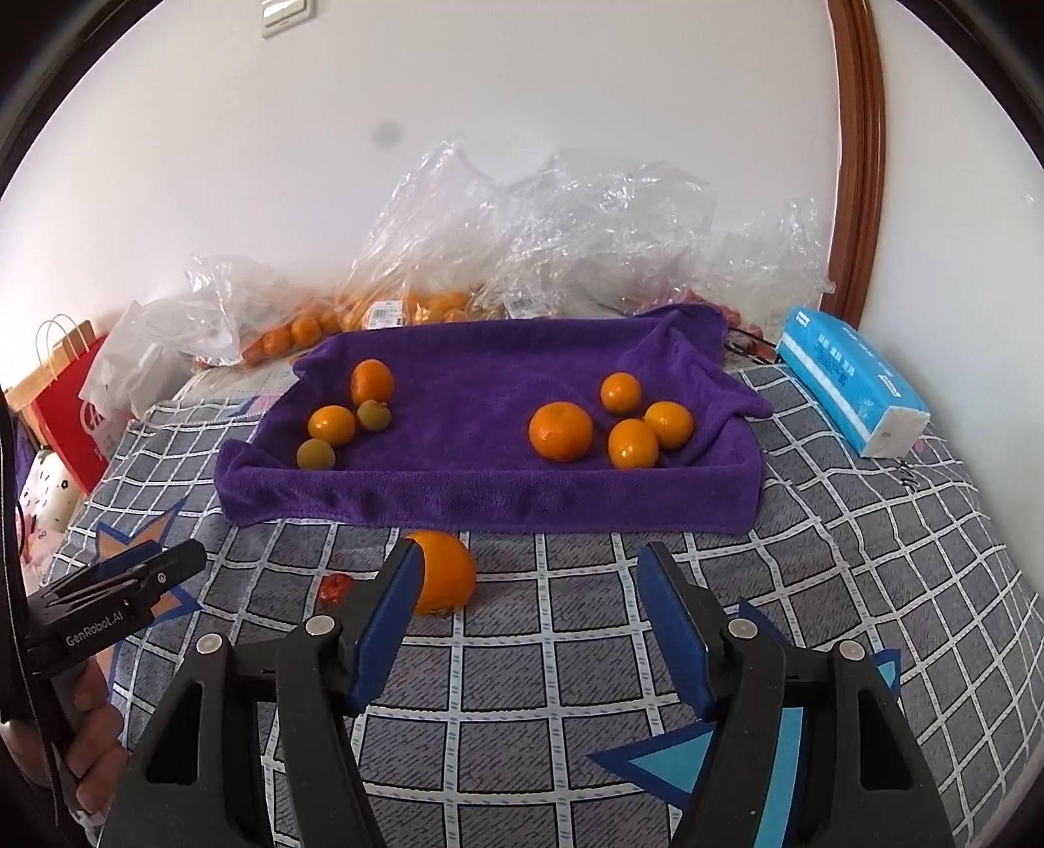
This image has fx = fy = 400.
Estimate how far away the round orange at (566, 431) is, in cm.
25.0
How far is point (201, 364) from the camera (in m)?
0.412
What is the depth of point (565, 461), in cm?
25.2
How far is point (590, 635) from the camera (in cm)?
17.2
